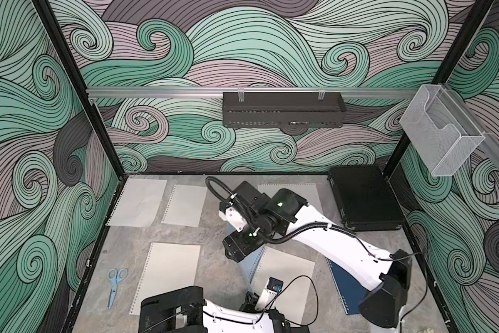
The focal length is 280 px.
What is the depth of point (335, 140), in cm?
115.4
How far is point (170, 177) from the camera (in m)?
1.228
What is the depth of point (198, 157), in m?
1.229
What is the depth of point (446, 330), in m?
0.817
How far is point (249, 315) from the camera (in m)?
0.536
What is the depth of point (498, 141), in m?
0.734
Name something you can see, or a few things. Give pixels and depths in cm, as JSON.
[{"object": "torn lined paper page", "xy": [138, 203], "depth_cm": 112.8}]
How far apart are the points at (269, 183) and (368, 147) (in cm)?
44.6
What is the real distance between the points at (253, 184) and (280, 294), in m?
0.587
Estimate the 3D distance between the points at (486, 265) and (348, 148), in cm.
60.7
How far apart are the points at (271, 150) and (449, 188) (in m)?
0.640
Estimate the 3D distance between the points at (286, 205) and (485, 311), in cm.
71.1
